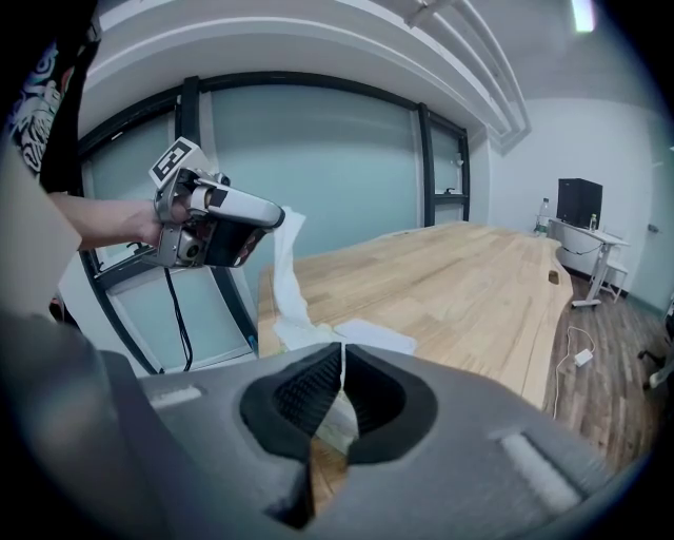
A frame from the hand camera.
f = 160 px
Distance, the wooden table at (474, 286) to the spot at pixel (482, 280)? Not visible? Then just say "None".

About 2.0 in.

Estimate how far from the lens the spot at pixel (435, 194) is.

Around 55.2 in.

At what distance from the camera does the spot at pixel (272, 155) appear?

Around 30.7 in.

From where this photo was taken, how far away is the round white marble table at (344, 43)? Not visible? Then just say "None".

None

